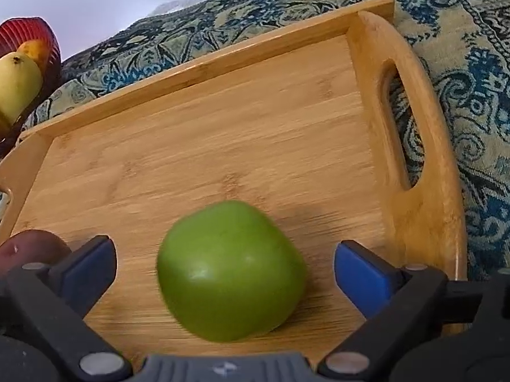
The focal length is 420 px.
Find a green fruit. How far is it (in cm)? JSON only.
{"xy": [232, 276], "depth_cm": 13.2}
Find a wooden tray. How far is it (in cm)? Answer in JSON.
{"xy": [280, 121], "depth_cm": 26.6}
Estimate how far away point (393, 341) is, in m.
0.063
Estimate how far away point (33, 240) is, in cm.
23.1
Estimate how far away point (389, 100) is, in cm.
23.5
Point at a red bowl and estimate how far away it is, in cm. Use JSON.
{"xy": [13, 32], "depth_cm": 57.6}
